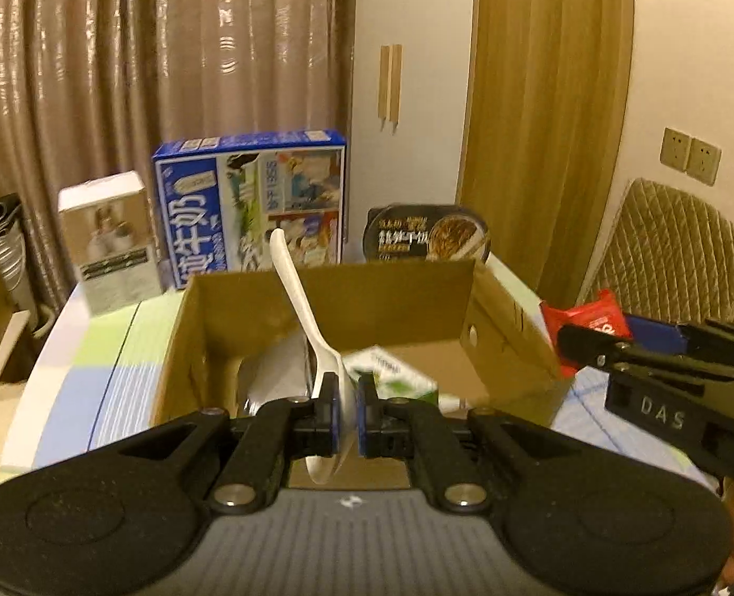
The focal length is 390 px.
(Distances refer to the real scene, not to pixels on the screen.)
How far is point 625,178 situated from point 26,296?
2.10m

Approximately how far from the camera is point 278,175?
20.49 inches

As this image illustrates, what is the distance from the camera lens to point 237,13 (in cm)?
95.0

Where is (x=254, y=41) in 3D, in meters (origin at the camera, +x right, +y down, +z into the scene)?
(-0.350, -0.816, 1.008)

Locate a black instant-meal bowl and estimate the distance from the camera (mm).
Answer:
(427, 233), 615 mm

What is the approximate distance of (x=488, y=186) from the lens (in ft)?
2.38

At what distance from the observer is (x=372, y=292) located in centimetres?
44.5

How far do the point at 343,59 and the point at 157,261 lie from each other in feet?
3.16

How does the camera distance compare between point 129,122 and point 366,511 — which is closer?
point 366,511

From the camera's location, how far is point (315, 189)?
1.792ft

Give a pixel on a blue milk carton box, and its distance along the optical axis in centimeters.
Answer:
[253,210], 53.3 centimeters

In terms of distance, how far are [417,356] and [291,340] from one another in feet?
0.51

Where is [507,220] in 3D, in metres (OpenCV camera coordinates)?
(0.299, -0.162, 0.780)

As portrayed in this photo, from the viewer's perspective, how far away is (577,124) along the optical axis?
0.69m

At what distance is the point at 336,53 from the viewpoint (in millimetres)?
1094

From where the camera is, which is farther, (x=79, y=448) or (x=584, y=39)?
(x=584, y=39)

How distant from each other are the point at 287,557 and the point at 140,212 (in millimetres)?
574

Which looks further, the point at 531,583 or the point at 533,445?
the point at 533,445

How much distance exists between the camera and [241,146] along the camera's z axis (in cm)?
48.9

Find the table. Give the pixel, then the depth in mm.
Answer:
(95,352), 485 mm
